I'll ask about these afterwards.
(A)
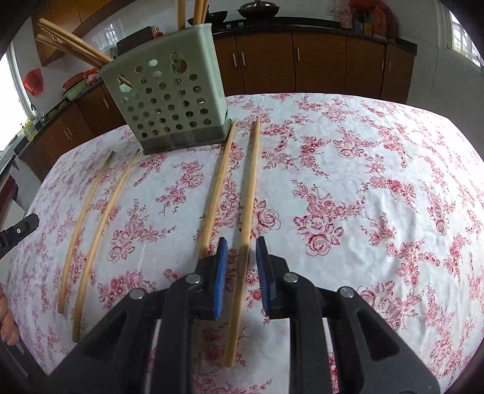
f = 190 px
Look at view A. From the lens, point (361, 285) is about 0.10 m away.
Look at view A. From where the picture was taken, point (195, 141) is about 0.22 m away.
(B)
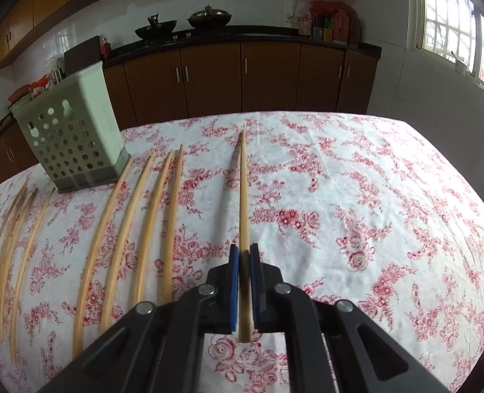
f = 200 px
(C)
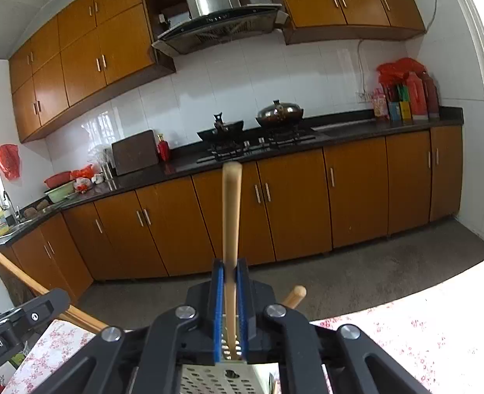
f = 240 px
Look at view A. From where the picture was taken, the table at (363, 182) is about 0.15 m away.
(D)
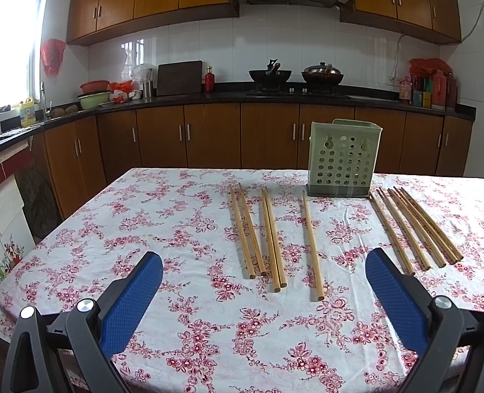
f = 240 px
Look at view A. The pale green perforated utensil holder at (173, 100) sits 0.17 m from the camera.
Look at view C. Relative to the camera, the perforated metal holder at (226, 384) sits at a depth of 0.21 m.
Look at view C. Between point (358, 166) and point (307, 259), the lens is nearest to point (358, 166).
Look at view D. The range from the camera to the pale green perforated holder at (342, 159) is 0.42 m.
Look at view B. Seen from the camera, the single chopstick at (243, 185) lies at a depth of 0.19 m.
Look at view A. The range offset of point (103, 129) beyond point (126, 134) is 1.04 m.
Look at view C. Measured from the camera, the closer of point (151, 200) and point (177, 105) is point (151, 200).
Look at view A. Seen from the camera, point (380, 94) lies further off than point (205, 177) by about 0.88 m.
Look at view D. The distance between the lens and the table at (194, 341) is 0.19 m.
